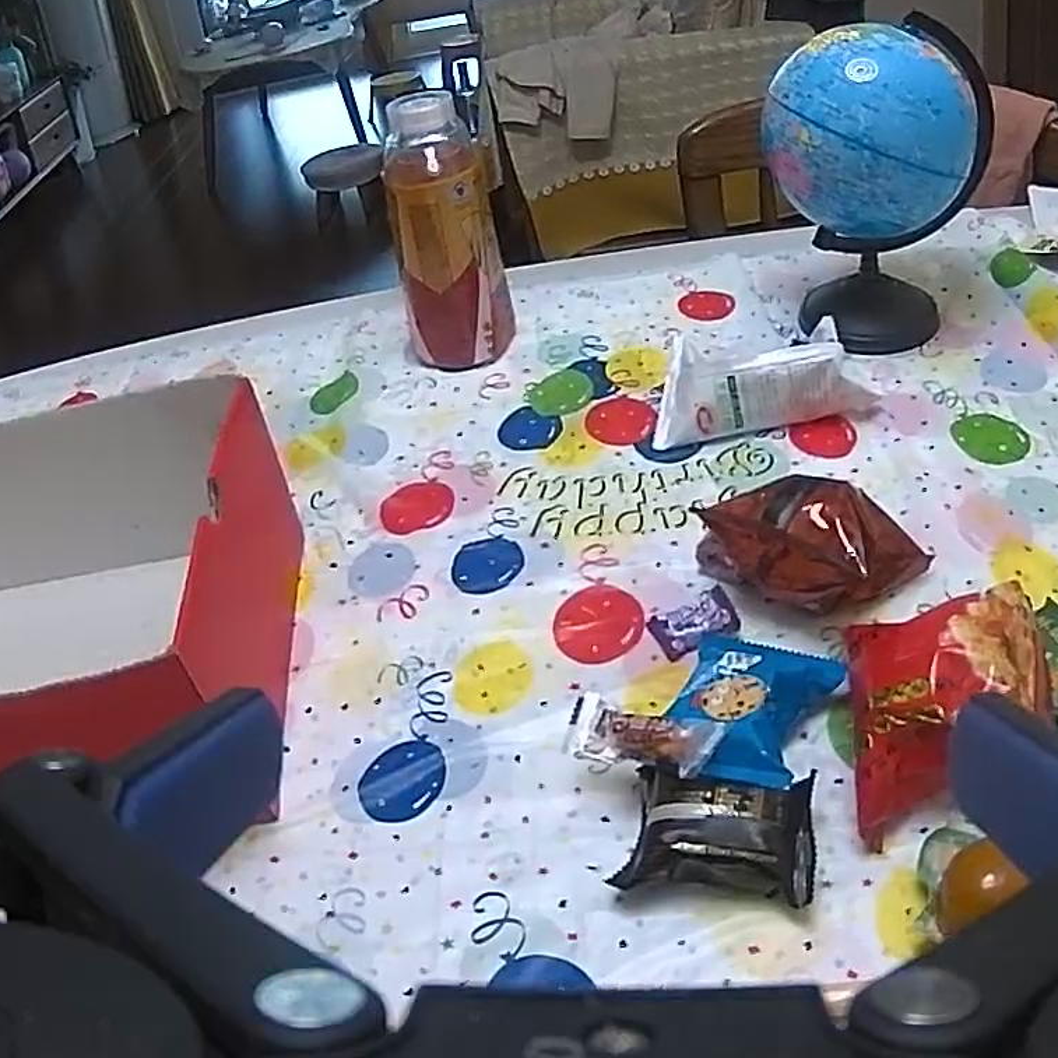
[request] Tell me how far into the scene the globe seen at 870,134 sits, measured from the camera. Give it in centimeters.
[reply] 58.0 centimeters
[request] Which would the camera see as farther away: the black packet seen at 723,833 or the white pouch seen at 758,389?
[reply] the white pouch
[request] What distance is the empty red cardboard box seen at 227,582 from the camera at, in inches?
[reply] 17.0 inches
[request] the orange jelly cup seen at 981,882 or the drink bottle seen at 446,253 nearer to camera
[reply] the orange jelly cup
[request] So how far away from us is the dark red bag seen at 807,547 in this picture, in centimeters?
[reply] 44.9 centimeters
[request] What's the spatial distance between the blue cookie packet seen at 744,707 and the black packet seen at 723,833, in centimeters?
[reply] 5.5 centimeters
